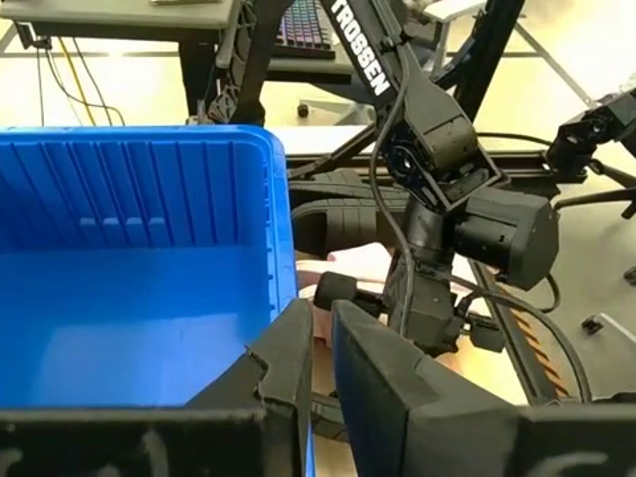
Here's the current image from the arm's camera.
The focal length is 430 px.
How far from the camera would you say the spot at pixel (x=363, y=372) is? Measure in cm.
That's 7.5 centimetres.
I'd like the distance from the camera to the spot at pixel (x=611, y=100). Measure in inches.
27.2 inches.
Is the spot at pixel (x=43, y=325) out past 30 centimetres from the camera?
yes
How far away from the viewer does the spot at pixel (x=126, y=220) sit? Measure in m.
The camera is 0.571 metres from the spot at pixel (x=126, y=220).
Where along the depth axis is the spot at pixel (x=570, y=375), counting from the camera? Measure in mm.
Roughly 1450 millimetres.
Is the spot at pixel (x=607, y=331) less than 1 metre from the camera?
no
